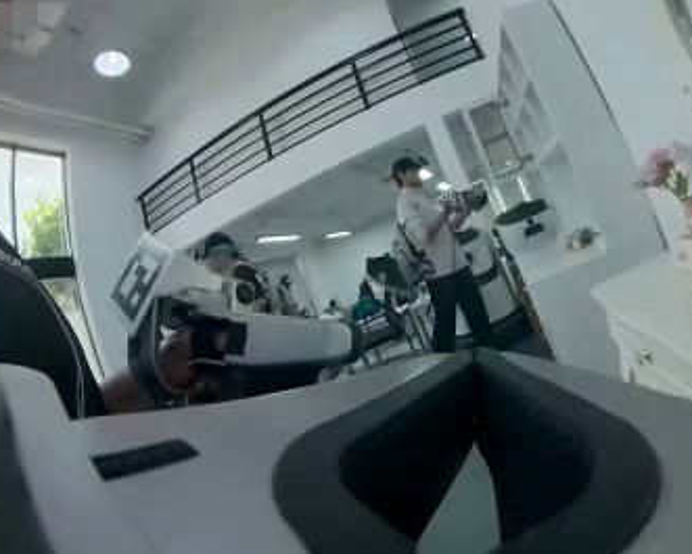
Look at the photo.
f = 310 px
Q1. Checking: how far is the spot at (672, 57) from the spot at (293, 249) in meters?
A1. 5.81

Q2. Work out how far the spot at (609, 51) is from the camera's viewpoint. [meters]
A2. 0.62

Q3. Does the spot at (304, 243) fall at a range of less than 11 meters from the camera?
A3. Yes

